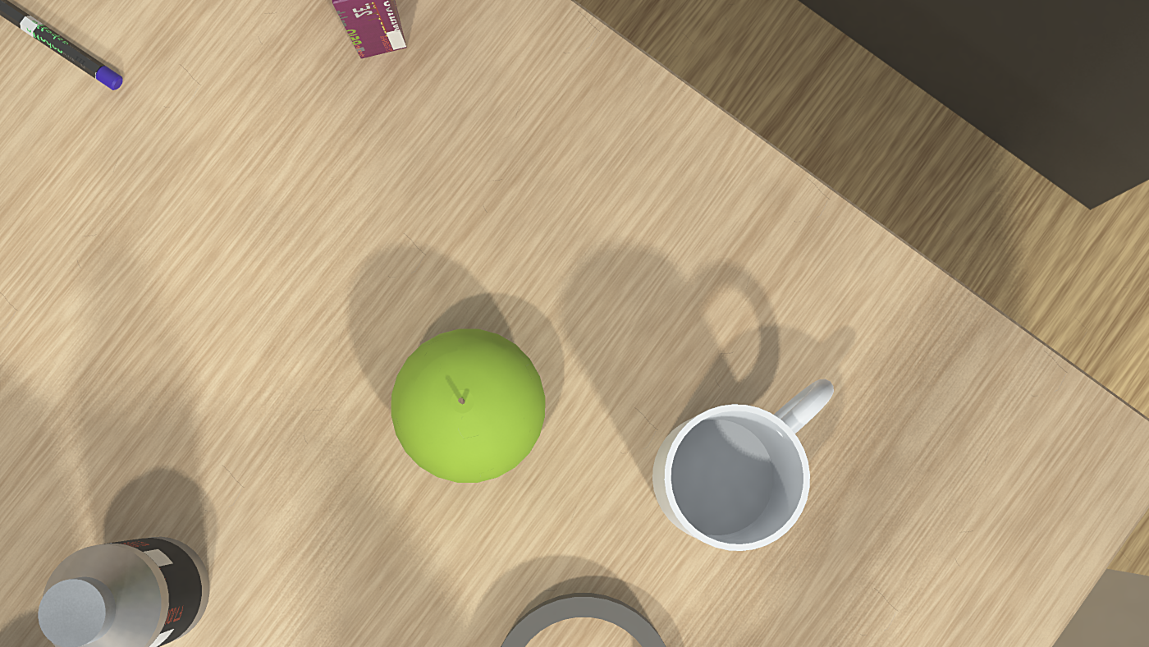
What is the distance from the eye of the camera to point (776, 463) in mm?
675

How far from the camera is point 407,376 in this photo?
2.105 feet

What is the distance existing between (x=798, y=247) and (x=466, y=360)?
20.1cm

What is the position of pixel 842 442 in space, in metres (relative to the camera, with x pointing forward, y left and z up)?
(0.697, -0.145, -0.065)

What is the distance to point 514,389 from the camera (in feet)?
2.083

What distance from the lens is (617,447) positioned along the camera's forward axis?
27.45 inches

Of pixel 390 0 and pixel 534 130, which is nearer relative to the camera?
pixel 390 0

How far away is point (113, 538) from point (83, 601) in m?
0.123

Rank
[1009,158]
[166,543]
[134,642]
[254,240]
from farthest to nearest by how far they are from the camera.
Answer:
[1009,158], [254,240], [166,543], [134,642]

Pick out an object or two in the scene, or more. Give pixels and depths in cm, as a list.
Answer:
- mug (738,471): 69.2 cm

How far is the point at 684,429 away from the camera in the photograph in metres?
0.603

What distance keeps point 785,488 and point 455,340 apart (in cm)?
18.2

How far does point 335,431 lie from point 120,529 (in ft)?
0.413

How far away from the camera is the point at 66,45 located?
2.347 ft

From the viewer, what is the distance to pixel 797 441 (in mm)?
602

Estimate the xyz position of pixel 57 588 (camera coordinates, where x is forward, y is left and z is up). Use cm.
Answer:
(57.4, 23.0, -11.8)

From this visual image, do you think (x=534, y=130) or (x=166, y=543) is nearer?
(x=166, y=543)

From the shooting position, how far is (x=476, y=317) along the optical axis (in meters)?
0.706
